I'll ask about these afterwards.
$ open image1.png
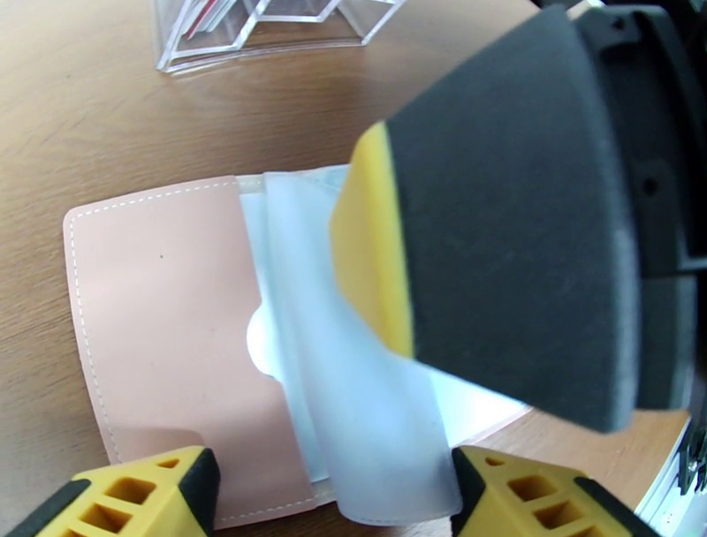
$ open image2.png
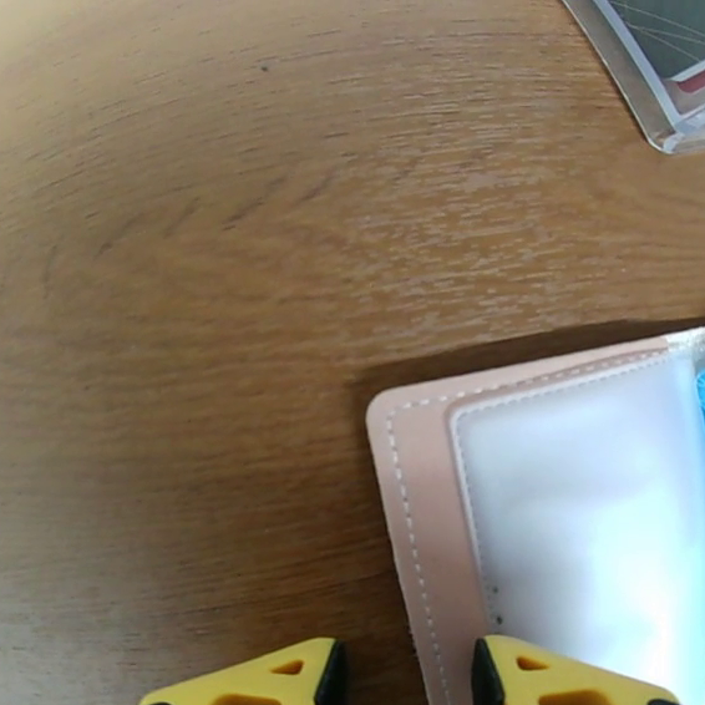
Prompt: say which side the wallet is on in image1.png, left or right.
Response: left

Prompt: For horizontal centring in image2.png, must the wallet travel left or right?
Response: left

